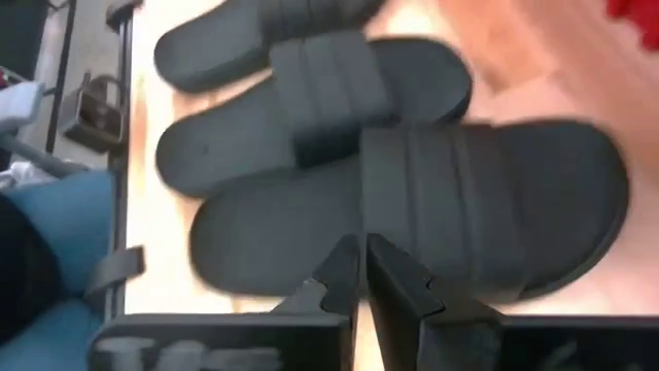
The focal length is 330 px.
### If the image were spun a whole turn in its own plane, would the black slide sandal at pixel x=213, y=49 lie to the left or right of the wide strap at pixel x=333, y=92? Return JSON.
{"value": "left"}

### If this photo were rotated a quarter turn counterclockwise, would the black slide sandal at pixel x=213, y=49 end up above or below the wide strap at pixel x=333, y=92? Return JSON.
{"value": "below"}

